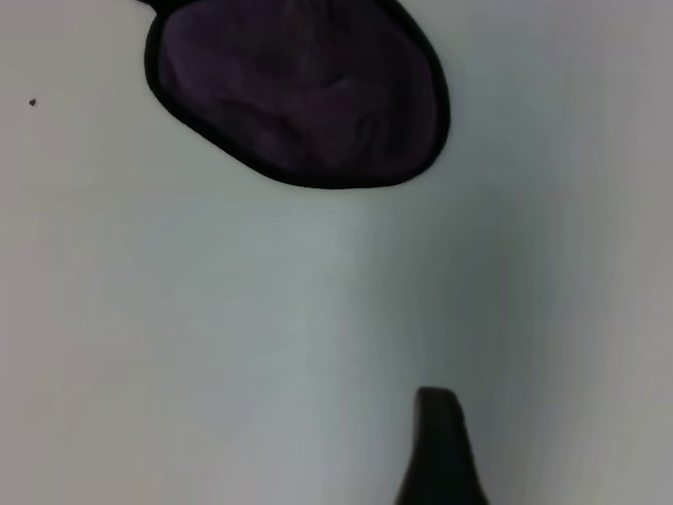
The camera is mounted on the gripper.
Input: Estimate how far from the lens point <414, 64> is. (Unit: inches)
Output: about 13.6 in
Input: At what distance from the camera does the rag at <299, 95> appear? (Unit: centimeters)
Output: about 33.8 cm
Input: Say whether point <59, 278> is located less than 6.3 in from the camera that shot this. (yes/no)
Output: no
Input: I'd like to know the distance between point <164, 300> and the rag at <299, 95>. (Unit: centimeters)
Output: about 13.5 cm
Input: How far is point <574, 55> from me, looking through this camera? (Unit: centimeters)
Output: about 35.5 cm
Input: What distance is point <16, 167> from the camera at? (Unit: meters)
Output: about 0.360 m
